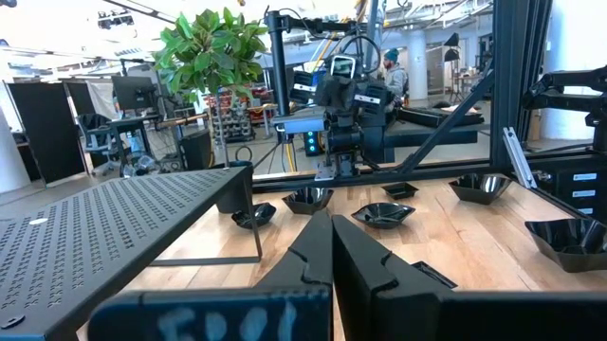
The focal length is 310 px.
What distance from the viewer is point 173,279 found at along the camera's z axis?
53.0 centimetres

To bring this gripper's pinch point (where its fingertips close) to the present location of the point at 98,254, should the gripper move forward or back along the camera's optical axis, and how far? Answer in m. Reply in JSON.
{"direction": "forward", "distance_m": 0.126}

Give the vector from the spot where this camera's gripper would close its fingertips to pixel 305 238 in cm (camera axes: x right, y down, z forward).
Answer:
(-1.0, -0.1, -2.5)

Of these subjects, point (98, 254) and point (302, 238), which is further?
point (98, 254)

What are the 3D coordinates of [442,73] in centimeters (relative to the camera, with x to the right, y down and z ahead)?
(169.6, -124.5, 380.2)

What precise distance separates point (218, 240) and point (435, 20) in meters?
4.17

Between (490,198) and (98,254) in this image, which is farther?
(490,198)

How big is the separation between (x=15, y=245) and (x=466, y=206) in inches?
28.43

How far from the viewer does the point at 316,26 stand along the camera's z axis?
43.61 inches

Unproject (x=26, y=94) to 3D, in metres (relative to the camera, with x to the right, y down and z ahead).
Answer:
(-3.265, -0.922, 3.541)

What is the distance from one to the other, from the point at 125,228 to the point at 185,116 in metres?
4.42

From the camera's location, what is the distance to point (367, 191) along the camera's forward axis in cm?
83.9

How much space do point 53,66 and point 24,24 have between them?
572mm

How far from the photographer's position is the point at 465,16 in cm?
369.6

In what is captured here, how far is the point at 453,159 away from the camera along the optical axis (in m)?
0.89

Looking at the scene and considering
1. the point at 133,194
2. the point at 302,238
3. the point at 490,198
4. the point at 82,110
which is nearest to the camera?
the point at 302,238

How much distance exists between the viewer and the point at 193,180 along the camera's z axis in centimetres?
43.0

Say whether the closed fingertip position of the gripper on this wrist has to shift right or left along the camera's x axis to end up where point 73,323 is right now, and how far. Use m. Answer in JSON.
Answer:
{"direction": "left", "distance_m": 0.141}

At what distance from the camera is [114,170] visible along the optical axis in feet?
13.60

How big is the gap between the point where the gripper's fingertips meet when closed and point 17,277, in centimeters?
24.8

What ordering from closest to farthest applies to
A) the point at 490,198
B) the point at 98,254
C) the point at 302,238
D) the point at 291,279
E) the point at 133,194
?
the point at 291,279, the point at 302,238, the point at 98,254, the point at 133,194, the point at 490,198

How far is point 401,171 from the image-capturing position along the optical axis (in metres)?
0.86

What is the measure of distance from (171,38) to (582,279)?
0.74 m

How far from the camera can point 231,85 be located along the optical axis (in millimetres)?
603

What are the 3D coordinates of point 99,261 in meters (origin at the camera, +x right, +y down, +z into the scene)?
(-0.152, 0.065, 0.223)

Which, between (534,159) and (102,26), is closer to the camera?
(534,159)

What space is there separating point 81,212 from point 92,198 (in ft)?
0.20
